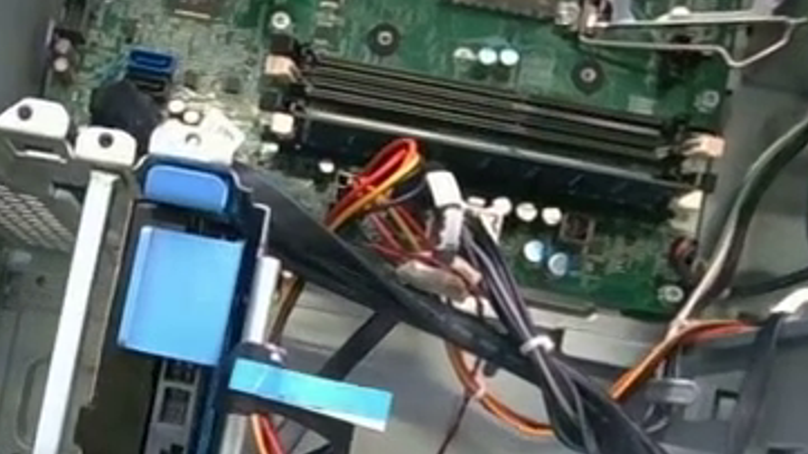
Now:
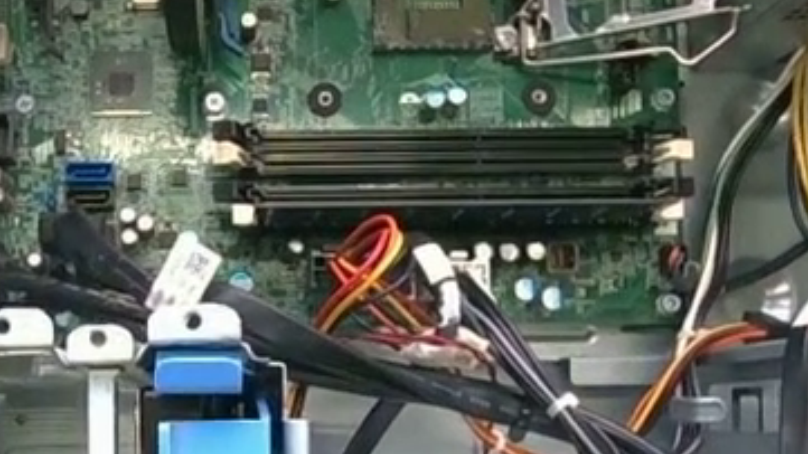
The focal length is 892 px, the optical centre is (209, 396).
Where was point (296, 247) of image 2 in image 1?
[326, 167]
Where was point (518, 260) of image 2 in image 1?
[533, 222]
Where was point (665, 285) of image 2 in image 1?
[672, 276]
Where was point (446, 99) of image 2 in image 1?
[498, 59]
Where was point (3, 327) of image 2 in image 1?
[25, 114]
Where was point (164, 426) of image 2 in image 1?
[146, 230]
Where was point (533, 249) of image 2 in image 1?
[550, 213]
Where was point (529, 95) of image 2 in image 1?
[579, 72]
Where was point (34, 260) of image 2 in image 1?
hidden
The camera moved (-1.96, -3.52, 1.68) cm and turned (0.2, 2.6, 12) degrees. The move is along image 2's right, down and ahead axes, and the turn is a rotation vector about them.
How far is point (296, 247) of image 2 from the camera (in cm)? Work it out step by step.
Same point in image 1: (326, 167)
Lens distortion: small
Without the rotation = (326, 167) rotated by (-0.2, -2.6, -12) degrees = (236, 156)
Parallax in y = 156 - 247 = -91 px
Pixels from centre = 156 - 396 = -240 px
Depth = (focal length × move down - pixels from centre × move ahead) / parallax = (892 × (-3.52) - (-240) × 1.68) / (-91) = (-3139.84 - (-403.2)) / (-91) = -2736.64 / (-91) = 30.1 cm
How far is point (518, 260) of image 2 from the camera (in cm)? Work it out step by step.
Same point in image 1: (533, 222)
Lens distortion: small
Without the rotation = (533, 222) rotated by (-0.2, -2.6, -12) degrees = (446, 169)
Parallax in y = 169 - 260 = -91 px
Pixels from centre = 169 - 396 = -227 px
Depth = (focal length × move down - pixels from centre × move ahead) / parallax = (892 × (-3.52) - (-227) × 1.68) / (-91) = (-3139.84 - (-381.36)) / (-91) = -2758.48 / (-91) = 30.3 cm
